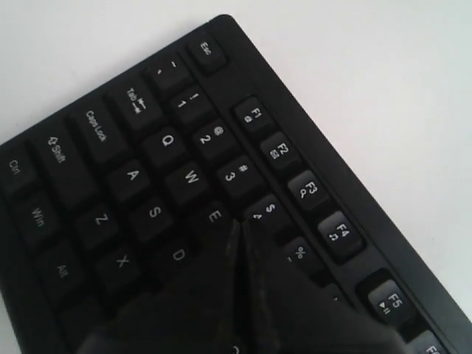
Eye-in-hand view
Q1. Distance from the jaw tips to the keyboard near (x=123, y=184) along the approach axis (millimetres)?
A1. 35

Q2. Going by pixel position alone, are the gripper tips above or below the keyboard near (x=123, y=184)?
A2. below

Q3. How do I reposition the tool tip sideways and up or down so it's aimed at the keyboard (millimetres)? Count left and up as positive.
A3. (46, 14)

